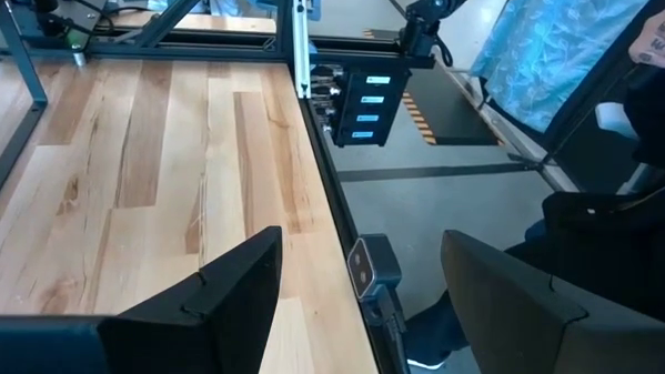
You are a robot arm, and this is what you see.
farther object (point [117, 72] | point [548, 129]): point [548, 129]
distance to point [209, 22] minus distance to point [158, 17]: 16.3 cm
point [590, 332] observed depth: 5.4 cm
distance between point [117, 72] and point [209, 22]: 23.7 cm
